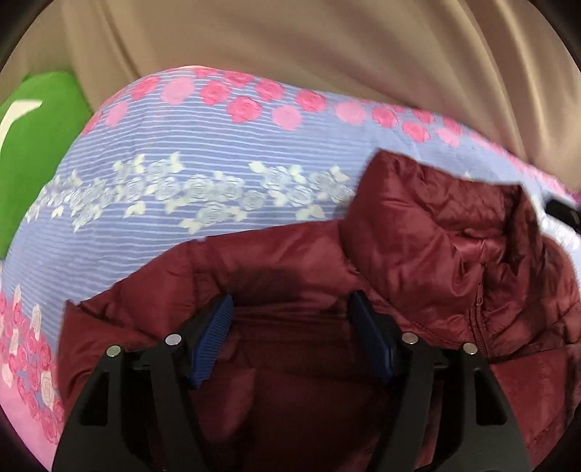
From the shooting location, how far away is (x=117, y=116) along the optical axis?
149 mm

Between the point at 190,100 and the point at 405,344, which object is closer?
the point at 405,344

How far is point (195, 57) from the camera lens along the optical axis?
0.190 m

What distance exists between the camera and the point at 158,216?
13.3 centimetres

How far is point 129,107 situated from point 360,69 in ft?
0.795

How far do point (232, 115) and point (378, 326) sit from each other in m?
0.182

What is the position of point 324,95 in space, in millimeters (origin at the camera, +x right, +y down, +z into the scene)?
(35, -146, 194)

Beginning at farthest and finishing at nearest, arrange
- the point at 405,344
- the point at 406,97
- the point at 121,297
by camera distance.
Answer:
the point at 406,97 → the point at 121,297 → the point at 405,344

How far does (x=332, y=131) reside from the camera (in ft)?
0.562

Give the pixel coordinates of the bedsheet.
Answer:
(203, 203)

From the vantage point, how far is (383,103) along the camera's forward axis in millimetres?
208

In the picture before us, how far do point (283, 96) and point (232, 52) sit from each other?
0.100 metres

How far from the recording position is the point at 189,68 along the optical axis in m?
0.164

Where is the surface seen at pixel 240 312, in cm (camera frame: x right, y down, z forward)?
(-2.7, 4.1, 11.7)

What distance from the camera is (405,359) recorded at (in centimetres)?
6.4

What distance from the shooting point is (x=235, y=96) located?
6.66 inches

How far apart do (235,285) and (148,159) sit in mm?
124

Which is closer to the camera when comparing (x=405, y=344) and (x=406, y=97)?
(x=405, y=344)

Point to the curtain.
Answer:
(290, 43)
